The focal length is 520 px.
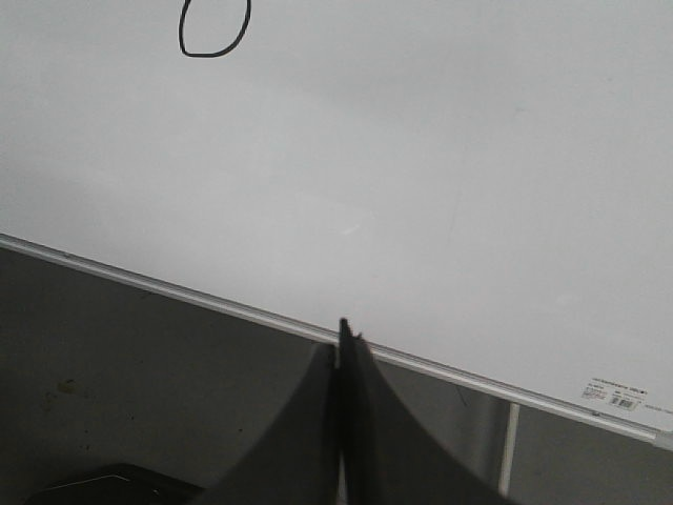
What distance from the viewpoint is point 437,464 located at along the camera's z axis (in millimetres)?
69

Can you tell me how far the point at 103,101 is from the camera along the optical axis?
423 millimetres

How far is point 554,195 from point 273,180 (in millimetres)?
213

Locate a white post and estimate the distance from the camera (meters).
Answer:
[510, 447], 1.025 meters

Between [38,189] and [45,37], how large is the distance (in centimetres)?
15.1

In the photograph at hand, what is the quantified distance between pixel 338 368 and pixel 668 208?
345mm

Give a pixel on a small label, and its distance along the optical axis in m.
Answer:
(615, 395), 0.458 m

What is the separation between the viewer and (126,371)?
3.863 feet

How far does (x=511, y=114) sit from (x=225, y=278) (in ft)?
0.963

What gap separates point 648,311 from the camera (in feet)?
1.319

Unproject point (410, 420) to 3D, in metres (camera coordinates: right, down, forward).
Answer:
(0.012, 0.028, 0.081)

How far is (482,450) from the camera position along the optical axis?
110.9cm

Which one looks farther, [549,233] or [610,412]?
[610,412]

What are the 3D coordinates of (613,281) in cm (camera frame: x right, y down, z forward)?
(21.2, 3.1, 39.5)

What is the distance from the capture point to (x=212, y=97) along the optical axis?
0.396 metres

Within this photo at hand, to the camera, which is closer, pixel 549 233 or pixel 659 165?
pixel 659 165

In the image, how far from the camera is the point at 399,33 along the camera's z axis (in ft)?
1.109

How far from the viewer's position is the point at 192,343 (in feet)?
3.933

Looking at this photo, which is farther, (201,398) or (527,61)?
(201,398)
